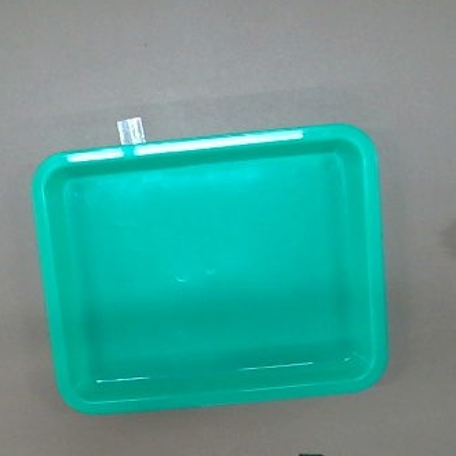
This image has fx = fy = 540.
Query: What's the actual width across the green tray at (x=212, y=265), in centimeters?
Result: ~32.8 centimeters
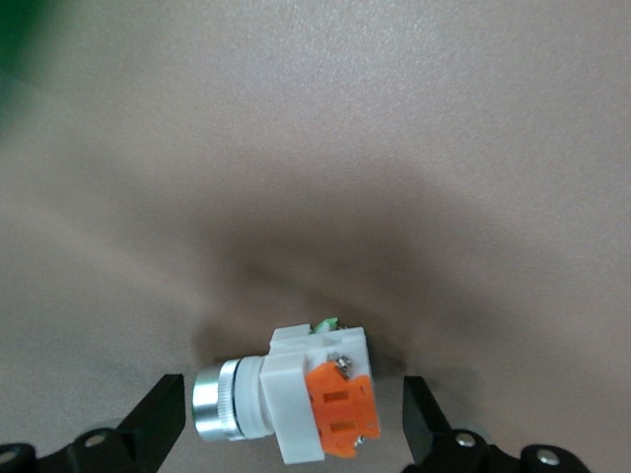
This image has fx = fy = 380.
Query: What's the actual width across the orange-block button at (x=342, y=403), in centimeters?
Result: ~2.1 centimeters
